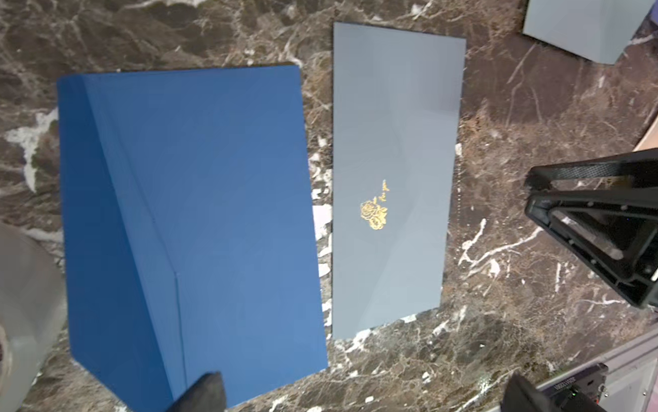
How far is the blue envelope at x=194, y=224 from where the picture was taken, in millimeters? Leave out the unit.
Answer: 216
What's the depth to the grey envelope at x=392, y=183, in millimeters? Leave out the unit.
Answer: 258
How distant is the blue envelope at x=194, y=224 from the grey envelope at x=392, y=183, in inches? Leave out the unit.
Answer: 6
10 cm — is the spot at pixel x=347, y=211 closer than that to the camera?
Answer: no
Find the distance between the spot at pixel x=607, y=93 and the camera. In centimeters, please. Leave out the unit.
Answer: 32
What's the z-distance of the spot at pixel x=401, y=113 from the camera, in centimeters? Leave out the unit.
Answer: 24
